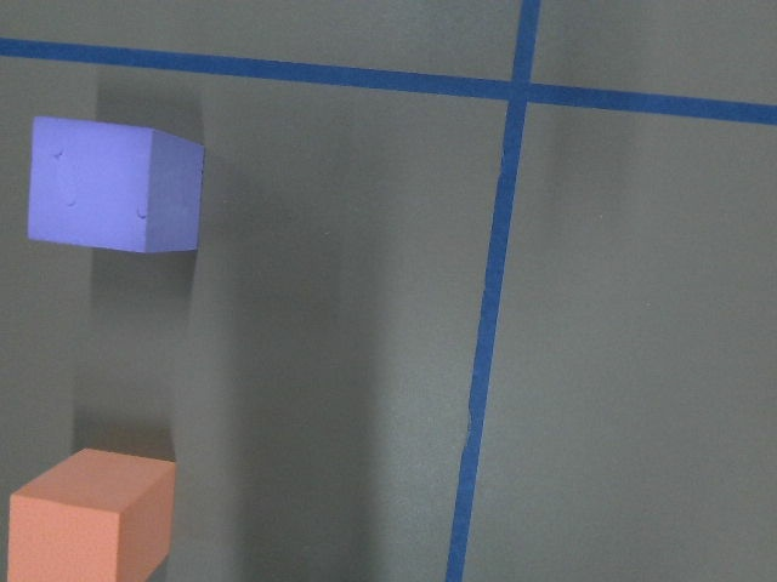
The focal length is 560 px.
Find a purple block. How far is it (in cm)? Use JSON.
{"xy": [112, 187], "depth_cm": 26.9}
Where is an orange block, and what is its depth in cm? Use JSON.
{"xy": [92, 520], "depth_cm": 28.7}
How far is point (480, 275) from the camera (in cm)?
31.8
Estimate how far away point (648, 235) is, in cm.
30.7
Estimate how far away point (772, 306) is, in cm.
30.6
